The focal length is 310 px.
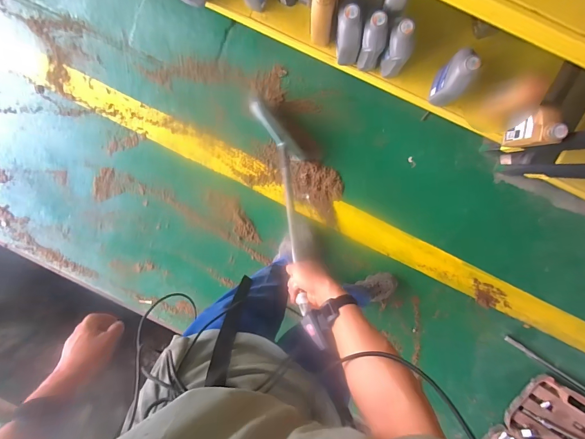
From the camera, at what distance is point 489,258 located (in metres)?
1.327

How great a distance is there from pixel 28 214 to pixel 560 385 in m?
2.385

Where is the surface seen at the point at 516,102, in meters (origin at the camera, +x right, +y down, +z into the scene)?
(0.621, -0.321, 0.838)

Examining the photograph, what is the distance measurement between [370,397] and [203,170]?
109.4 cm

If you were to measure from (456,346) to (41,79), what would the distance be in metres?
2.060

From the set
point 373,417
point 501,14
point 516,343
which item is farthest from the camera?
point 516,343

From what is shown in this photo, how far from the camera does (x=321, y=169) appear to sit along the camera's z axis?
125.7 centimetres

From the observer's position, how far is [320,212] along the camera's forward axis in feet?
4.286

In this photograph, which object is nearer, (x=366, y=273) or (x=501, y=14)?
(x=501, y=14)

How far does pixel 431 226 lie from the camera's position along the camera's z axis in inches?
52.32

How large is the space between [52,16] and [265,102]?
2.932ft

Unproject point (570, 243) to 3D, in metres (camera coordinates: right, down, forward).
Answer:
(1.096, 0.095, 1.186)

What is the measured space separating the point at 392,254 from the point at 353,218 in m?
0.237

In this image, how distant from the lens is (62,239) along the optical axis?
1402mm

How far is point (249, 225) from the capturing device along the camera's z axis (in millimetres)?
1318

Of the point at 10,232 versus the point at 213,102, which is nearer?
the point at 213,102

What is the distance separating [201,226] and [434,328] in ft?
3.600

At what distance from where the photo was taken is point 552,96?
1.047 m

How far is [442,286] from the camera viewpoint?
1.301 meters

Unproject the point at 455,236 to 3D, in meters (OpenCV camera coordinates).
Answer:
(0.713, 0.075, 1.330)

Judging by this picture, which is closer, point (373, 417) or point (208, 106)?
point (373, 417)

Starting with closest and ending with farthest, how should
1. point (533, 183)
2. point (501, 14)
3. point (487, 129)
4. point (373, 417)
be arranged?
point (373, 417), point (501, 14), point (487, 129), point (533, 183)

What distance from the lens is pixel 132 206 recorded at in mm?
1338
